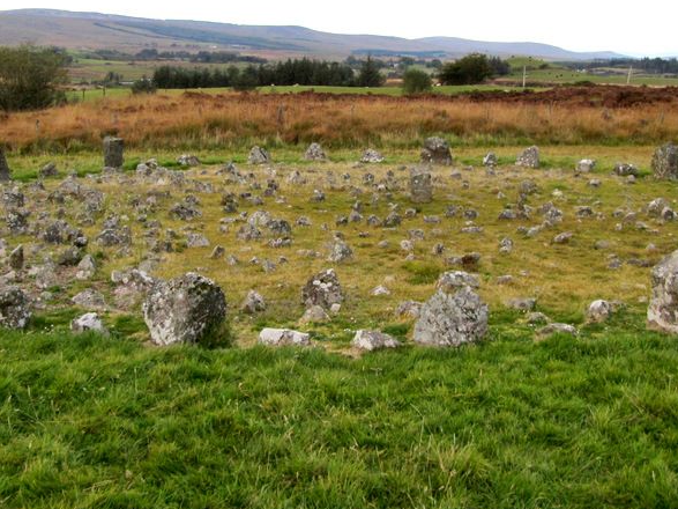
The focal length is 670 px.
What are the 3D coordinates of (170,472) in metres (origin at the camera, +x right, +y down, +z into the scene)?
(-1.17, 1.50, 4.81)

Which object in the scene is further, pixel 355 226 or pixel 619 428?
pixel 355 226

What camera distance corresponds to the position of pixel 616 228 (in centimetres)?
1267

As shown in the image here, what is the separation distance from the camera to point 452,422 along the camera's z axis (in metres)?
5.37

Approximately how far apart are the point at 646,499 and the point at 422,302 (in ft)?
13.4

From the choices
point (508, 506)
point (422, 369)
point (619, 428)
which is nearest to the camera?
point (508, 506)

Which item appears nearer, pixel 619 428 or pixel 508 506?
pixel 508 506

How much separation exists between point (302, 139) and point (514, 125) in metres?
8.98

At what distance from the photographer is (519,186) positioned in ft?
53.3

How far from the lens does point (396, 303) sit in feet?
27.5

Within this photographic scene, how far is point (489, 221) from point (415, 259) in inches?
136

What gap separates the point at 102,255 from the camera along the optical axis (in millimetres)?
10585

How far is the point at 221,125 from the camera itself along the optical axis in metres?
27.2

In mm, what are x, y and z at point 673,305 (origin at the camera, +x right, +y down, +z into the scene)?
(3591, 542, 7210)

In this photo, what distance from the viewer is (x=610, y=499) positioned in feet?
15.1

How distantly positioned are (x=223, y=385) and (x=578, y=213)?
9.85 meters

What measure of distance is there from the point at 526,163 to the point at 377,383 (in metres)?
15.5

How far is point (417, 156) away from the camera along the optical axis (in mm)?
22929

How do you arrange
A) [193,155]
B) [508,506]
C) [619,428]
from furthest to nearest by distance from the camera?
[193,155]
[619,428]
[508,506]

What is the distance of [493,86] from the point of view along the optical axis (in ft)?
179

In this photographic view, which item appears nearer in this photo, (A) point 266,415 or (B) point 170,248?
(A) point 266,415

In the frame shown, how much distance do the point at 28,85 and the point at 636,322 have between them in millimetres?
40659

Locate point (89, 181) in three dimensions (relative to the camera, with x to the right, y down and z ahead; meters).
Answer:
(-6.47, -1.93, 17.52)
